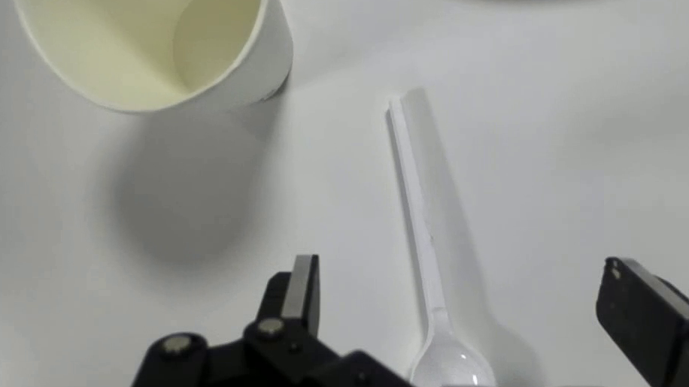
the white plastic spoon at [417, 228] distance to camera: 9.2in
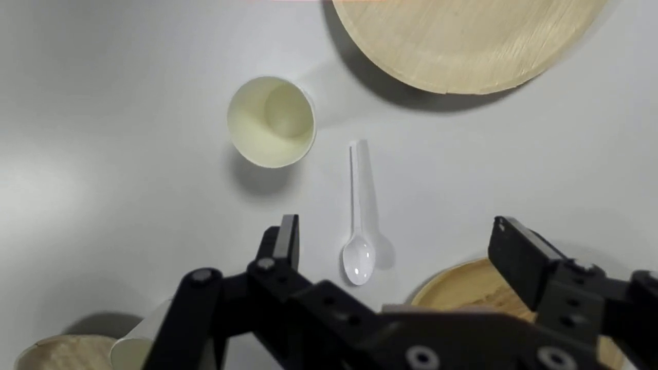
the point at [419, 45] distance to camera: 13.1in
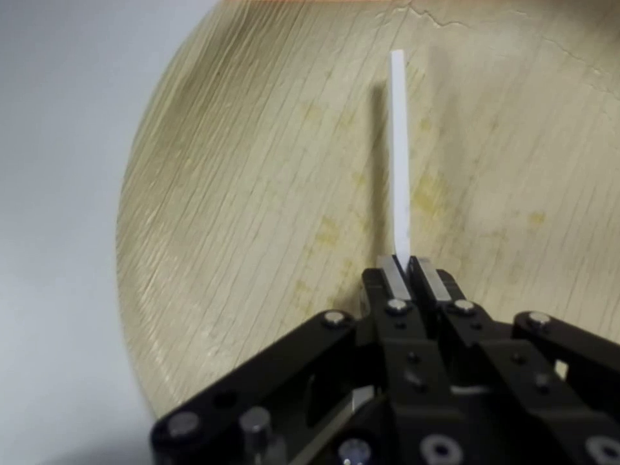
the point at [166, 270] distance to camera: 7.1in
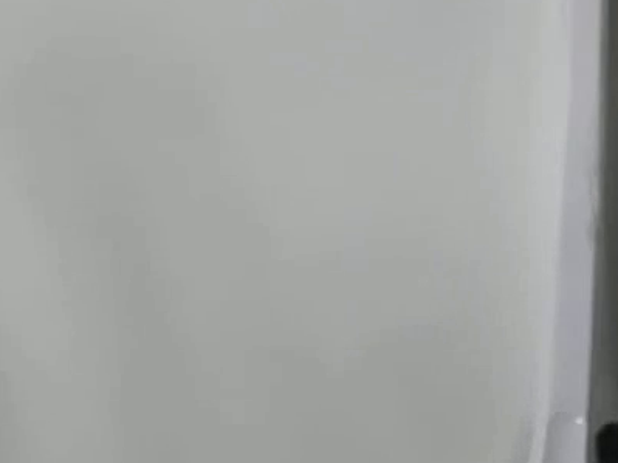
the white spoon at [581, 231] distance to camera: 6.6in
